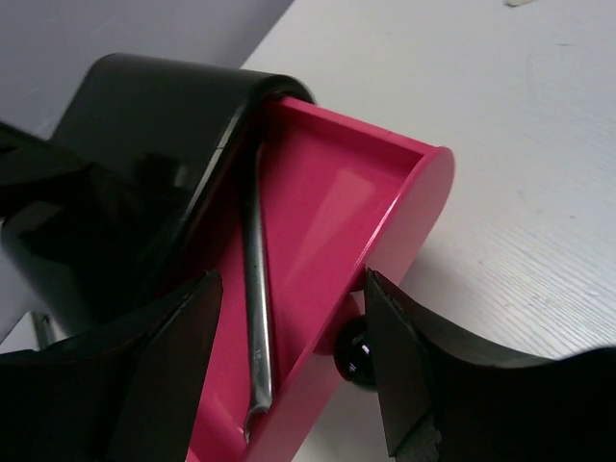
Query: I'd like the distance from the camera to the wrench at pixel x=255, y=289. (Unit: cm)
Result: 18.2 cm or so.
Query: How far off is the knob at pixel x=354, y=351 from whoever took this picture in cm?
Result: Looks like 15.0 cm.
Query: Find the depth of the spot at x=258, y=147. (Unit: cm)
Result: That's 21.2 cm.
